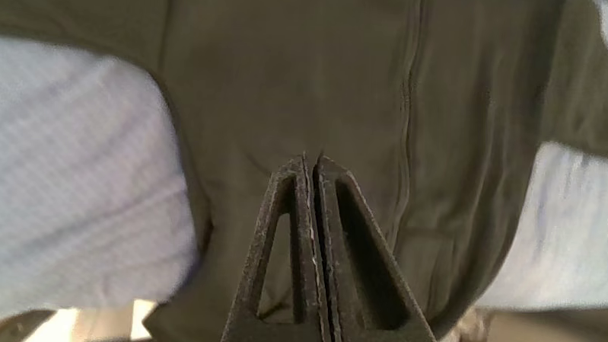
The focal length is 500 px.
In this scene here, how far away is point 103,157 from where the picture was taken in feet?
1.090

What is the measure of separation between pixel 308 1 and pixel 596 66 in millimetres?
528

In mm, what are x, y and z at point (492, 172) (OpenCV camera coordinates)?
(219, 2, 602)

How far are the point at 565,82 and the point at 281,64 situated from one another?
0.460 meters

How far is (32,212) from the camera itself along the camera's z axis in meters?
0.313

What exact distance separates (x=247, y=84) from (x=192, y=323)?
21.9cm

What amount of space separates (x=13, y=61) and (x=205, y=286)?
217 millimetres

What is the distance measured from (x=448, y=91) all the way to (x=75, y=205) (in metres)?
0.397

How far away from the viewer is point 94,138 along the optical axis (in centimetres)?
32.6

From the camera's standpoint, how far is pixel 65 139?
0.314 m

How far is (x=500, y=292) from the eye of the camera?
776 mm

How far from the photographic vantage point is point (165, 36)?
1.111ft

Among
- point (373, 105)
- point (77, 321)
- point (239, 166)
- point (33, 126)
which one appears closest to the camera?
point (33, 126)

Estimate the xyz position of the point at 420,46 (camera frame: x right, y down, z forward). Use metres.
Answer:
(0.117, -0.125, 0.523)

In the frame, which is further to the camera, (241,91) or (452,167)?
(452,167)

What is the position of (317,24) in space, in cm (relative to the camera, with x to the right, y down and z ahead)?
(1.1, -12.3, 43.0)

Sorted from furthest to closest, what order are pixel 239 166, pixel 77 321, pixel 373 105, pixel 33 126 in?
pixel 77 321
pixel 373 105
pixel 239 166
pixel 33 126

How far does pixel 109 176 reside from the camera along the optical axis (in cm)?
33.8

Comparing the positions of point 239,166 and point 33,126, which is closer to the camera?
point 33,126

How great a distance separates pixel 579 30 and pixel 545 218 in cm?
26.3

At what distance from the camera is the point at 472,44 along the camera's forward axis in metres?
0.571

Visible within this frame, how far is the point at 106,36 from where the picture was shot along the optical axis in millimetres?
314

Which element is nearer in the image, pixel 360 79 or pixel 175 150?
pixel 175 150
